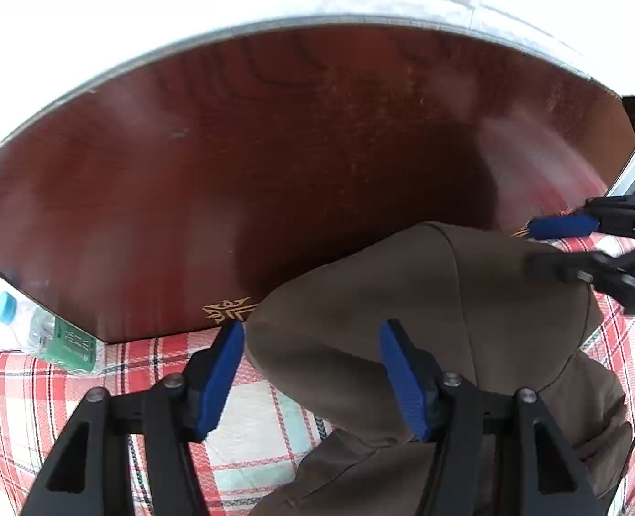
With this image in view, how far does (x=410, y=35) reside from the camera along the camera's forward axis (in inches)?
3.22

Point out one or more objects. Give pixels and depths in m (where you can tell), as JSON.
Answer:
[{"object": "plaid bed cover", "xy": [253, 429], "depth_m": 0.226}, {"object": "wooden headboard", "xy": [276, 174]}]

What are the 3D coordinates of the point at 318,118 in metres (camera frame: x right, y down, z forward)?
(0.001, -0.062, 0.113)

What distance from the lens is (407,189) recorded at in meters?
0.171

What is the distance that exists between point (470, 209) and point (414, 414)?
19.2 centimetres

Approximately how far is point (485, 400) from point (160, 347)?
0.979 ft

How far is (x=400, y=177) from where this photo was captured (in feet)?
0.526

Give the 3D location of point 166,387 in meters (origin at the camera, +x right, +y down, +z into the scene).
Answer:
(-0.043, 0.037, 0.066)

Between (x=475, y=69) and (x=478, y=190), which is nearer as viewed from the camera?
(x=475, y=69)

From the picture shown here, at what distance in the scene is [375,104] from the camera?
0.112m

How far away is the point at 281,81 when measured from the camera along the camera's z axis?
94mm

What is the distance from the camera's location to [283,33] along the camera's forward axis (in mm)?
76

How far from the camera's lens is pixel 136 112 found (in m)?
0.084

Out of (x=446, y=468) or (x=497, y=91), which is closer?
(x=446, y=468)

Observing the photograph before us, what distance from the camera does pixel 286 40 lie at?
3.10 inches

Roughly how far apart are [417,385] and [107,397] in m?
0.095

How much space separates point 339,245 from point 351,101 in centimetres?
11.5
